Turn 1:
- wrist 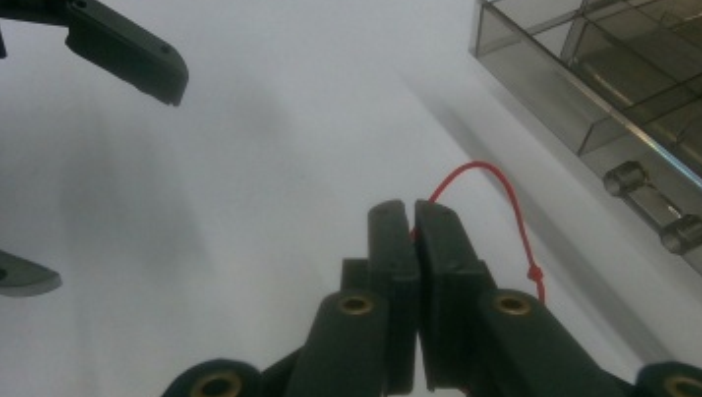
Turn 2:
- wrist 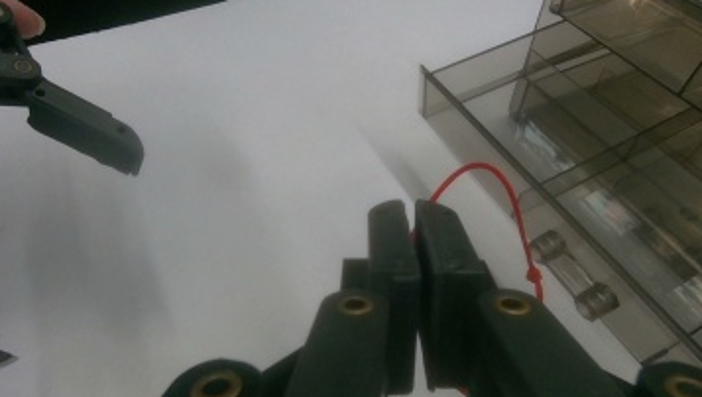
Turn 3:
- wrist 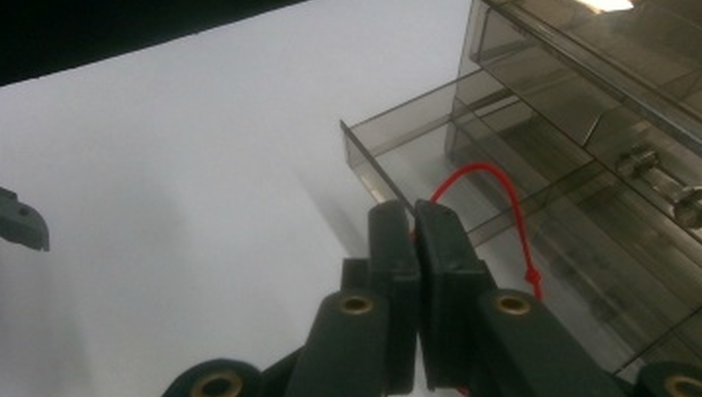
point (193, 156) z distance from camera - 29 cm
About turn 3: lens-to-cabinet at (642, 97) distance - 15 cm
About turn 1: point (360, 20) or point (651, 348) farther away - point (360, 20)
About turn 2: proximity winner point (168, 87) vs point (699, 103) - point (699, 103)
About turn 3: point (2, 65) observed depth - 37 cm
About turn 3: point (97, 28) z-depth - 38 cm
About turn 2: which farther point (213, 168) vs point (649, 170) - point (213, 168)
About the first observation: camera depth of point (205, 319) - 17 cm
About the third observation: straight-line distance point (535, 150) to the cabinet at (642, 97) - 6 cm
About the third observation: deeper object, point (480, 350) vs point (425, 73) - point (425, 73)
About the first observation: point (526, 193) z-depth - 20 cm
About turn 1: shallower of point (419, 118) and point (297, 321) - point (297, 321)
